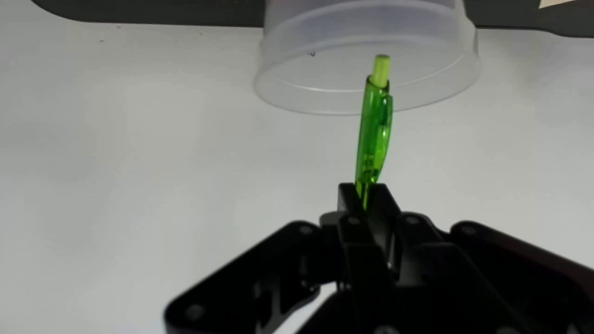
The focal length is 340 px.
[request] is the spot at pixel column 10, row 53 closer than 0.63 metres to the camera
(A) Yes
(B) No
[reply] A
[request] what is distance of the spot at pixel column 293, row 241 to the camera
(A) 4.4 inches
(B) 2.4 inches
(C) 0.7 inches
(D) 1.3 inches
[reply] A
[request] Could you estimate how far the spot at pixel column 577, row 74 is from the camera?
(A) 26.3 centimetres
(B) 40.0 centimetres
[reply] B
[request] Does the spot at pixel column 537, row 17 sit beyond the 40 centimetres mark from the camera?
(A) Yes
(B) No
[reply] B
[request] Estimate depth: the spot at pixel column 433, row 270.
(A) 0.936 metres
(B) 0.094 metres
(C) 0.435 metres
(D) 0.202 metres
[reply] B
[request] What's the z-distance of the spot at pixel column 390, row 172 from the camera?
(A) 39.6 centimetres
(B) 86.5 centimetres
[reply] A
